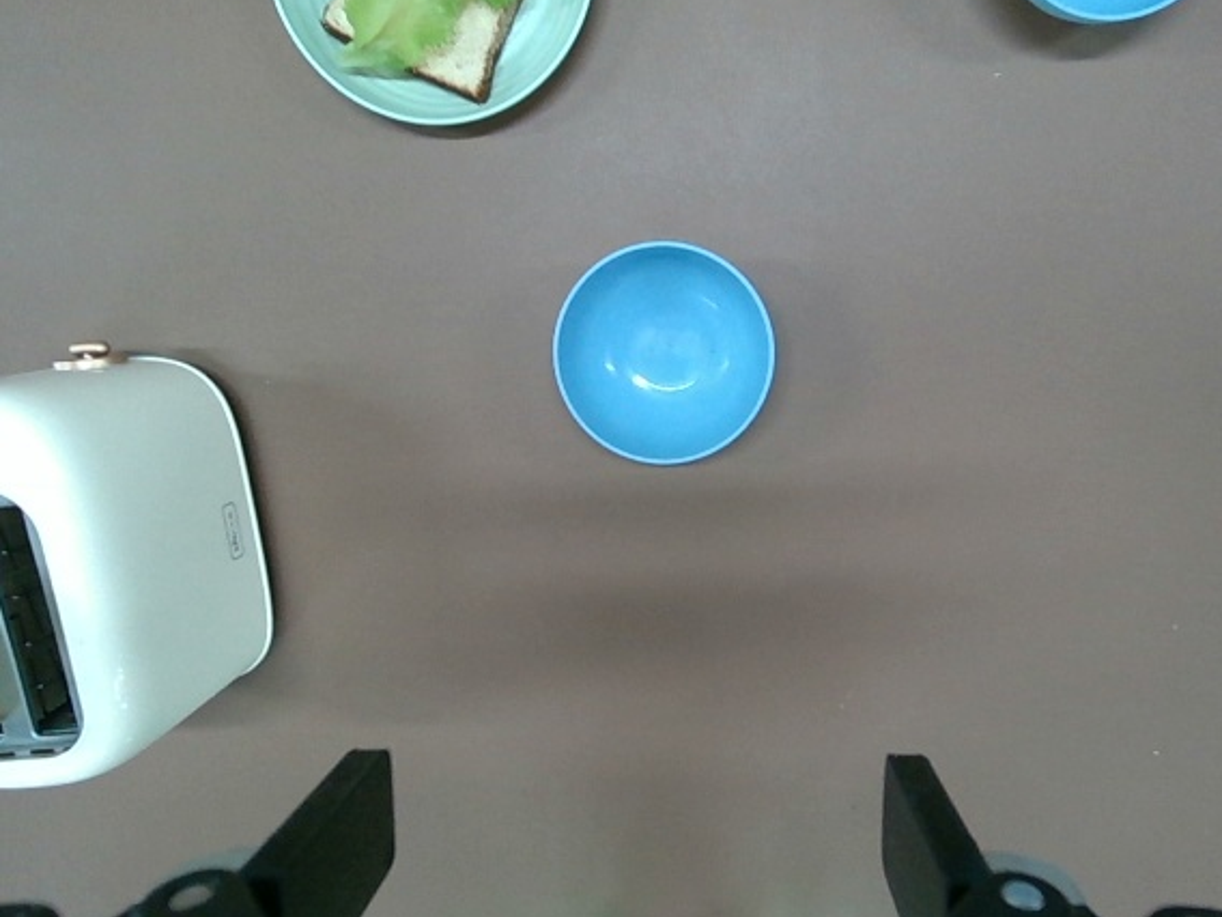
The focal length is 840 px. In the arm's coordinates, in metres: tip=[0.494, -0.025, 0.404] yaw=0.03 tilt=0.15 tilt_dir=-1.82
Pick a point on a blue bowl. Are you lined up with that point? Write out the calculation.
Blue bowl: at (661, 334)
Spot straight below the gripper: (703, 416)
Error right in the image ≈ -0.026 m
Error up in the image ≈ 0.052 m
Image right, in the arm's axes = (cos(yaw), sin(yaw)) = (cos(0.03), sin(0.03)) = (1.000, 0.030)
Image up, in the arm's axes = (-sin(yaw), cos(yaw)) = (-0.030, 1.000)
Move = error right × image right + error up × image up = -0.026 × (1.000, 0.030) + 0.052 × (-0.030, 1.000) = (-0.028, 0.051) m
Target = tip + move = (0.494, -0.025) + (-0.028, 0.051) = (0.466, 0.026) m
Distance to move = √((-0.028)² + 0.051²) = 0.058 m
Lined up (within 0.02 m)? 0.058 ≥ 0.02, so no
